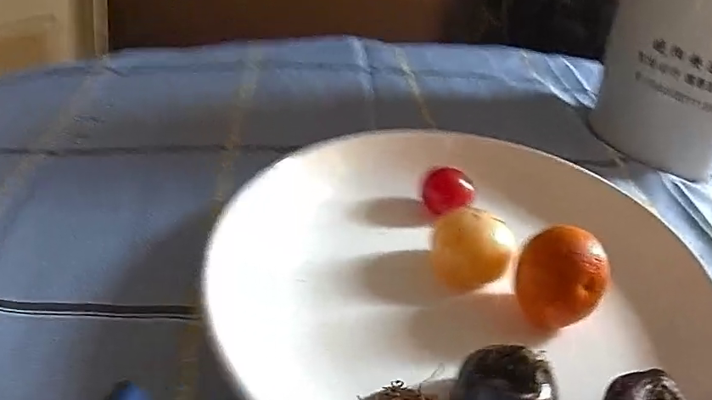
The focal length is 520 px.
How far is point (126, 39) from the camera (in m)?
1.02
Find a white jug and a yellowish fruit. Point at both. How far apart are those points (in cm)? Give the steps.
White jug: at (686, 24), depth ~ 30.7 cm
Yellowish fruit: at (473, 246), depth ~ 23.8 cm
Gap across the image ~ 28.9 cm
Depth gap = 30.7 - 23.8 = 6.9 cm
Total distance = sqrt(gap across the image**2 + depth gap**2) = sqrt(28.9**2 + 6.9**2) = 29.7 cm
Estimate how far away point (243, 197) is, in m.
0.25
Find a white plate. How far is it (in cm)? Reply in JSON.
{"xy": [322, 296], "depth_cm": 24.5}
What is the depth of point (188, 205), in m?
0.32
